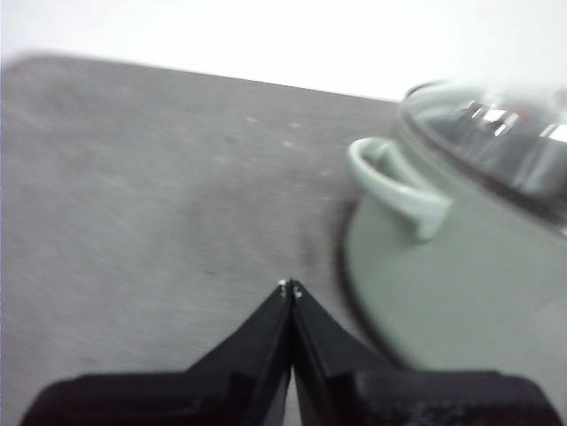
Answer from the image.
which way to nudge the arm for the pot @ [443, 276], left or right
Right
What depth does the camera see the pot @ [443, 276] at?
21.3 cm
